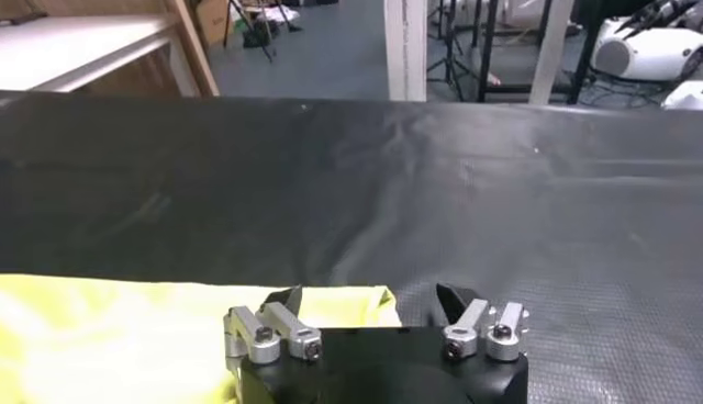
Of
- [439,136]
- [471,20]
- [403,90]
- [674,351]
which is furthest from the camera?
[471,20]

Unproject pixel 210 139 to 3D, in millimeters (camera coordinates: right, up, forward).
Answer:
(-175, 84, 440)

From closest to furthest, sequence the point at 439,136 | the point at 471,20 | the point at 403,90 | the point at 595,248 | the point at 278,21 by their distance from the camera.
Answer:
1. the point at 595,248
2. the point at 439,136
3. the point at 403,90
4. the point at 471,20
5. the point at 278,21

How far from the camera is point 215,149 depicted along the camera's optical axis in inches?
16.66

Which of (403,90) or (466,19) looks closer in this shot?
(403,90)

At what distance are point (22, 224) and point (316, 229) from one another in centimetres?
29.7

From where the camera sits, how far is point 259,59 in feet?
10.600

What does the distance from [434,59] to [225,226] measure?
112.94 inches

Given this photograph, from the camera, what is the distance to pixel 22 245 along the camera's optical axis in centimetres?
32.7

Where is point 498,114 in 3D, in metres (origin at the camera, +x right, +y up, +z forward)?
(0.169, 0.109, 0.419)

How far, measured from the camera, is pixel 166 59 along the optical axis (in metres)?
1.127

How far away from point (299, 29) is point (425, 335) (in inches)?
165.26

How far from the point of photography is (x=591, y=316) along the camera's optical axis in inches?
8.84

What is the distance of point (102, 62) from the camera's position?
867 millimetres

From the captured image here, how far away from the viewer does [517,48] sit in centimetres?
271.9

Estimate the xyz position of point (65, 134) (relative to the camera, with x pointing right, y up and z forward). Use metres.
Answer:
(-0.397, 0.102, 0.493)

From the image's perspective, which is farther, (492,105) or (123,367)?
(492,105)

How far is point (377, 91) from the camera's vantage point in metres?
2.484

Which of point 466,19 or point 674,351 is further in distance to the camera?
point 466,19

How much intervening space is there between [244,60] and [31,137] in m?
3.059

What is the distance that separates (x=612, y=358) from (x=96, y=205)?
1.470 ft

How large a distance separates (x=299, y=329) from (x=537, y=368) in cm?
14.2

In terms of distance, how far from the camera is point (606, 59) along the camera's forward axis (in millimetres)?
2161
